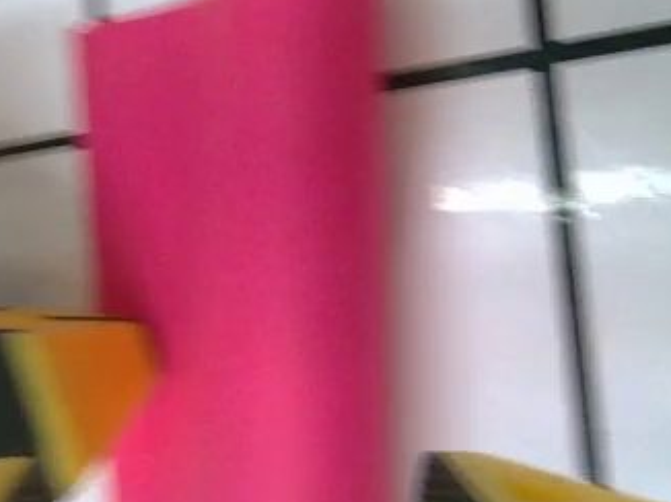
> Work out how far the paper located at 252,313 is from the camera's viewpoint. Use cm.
16.6 centimetres
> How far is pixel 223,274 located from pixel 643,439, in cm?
8.4 centimetres
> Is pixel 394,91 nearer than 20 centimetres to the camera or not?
yes
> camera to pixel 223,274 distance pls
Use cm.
17.3 centimetres
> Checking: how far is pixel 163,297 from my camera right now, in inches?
7.4 inches
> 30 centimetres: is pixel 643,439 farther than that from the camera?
no
